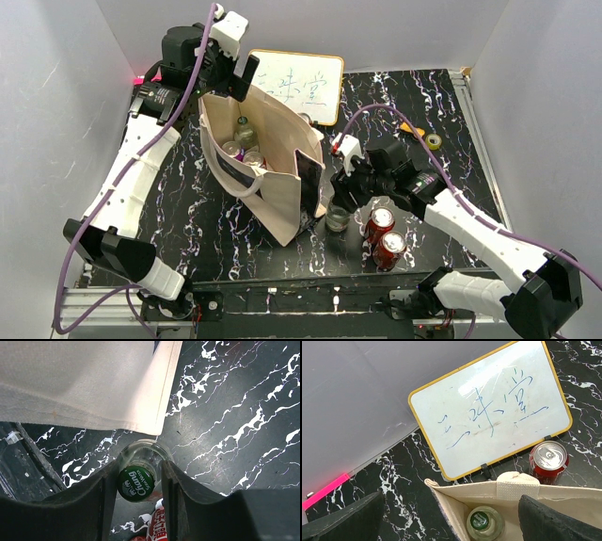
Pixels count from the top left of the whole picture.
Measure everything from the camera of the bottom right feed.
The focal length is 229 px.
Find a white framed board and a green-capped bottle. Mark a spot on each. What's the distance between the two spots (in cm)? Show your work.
White framed board: pixel (491, 409), depth ≈ 47.8 cm
Green-capped bottle: pixel (485, 524), depth ≈ 32.8 cm
Difference in the image plane ≈ 20.8 cm
Depth difference = 47.8 − 32.8 = 15.0 cm
Distance = √(difference in the image plane² + depth difference²) = √(20.8² + 15.0²) = 25.6 cm
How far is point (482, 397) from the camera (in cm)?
47.3
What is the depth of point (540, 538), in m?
0.109
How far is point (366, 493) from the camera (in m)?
0.598
